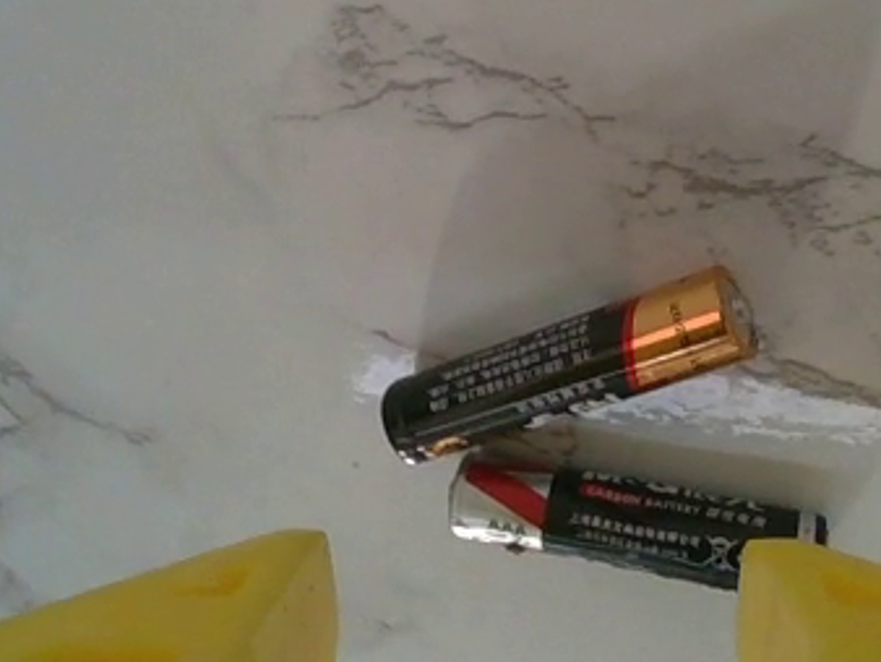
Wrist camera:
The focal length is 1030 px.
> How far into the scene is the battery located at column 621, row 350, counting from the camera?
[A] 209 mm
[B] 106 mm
[B]
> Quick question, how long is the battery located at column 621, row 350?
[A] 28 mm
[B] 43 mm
[B]
